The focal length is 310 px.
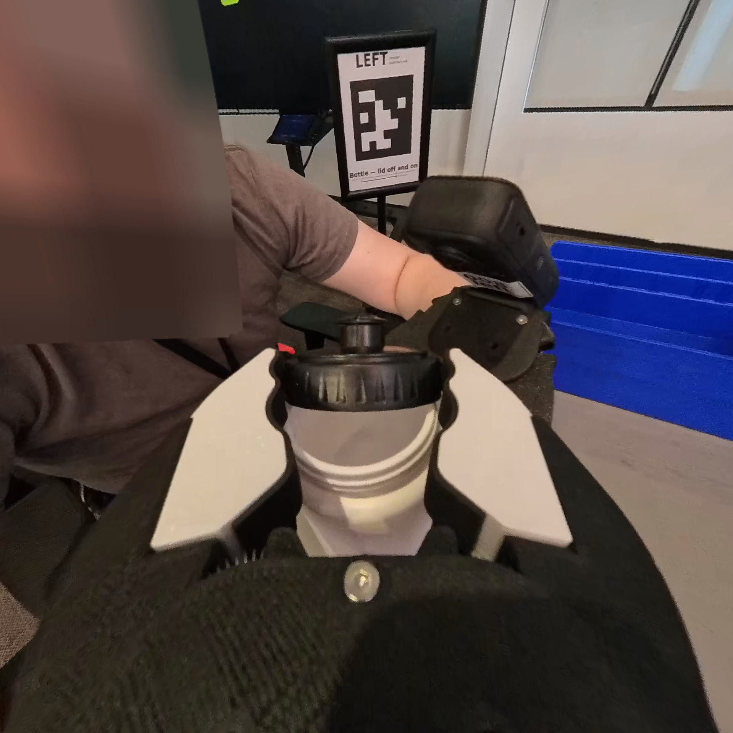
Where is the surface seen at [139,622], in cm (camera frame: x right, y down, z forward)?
(-3.6, 4.1, 4.9)

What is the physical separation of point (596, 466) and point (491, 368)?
236mm

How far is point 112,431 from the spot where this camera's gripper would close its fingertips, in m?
0.31

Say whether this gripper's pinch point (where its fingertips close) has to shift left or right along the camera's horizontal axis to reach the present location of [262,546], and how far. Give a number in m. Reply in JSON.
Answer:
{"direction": "left", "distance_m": 0.022}

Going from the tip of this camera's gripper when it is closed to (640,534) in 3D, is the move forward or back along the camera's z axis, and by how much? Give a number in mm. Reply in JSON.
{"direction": "forward", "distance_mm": 114}

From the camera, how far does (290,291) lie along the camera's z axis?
2101 millimetres

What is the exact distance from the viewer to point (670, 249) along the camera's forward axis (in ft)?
7.04

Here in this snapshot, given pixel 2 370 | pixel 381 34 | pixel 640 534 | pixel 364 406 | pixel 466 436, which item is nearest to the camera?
pixel 466 436

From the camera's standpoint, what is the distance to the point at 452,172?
7.936 feet

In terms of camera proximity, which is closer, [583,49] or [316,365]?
[316,365]

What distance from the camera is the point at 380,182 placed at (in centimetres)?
83.6

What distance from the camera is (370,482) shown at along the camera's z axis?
0.374ft

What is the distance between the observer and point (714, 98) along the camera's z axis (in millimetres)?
1718

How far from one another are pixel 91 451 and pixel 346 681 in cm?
39.4

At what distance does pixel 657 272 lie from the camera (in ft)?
1.35

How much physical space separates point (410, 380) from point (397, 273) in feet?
1.13

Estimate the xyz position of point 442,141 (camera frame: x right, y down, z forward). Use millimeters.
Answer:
(577, -1710, 2341)

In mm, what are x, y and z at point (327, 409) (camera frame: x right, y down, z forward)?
(-14, 16, 112)

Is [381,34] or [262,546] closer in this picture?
[262,546]

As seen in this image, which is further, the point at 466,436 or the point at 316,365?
the point at 316,365

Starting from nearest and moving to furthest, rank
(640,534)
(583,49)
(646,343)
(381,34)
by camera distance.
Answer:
(640,534) < (646,343) < (381,34) < (583,49)

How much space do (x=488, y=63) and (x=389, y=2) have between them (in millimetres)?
1347

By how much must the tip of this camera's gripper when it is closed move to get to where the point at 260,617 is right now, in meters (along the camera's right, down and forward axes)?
(-0.014, 0.044, -0.099)

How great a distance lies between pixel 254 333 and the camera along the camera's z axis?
0.43 m

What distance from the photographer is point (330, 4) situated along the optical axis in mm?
1153

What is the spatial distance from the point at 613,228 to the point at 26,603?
3161 millimetres

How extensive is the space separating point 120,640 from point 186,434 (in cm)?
4.5
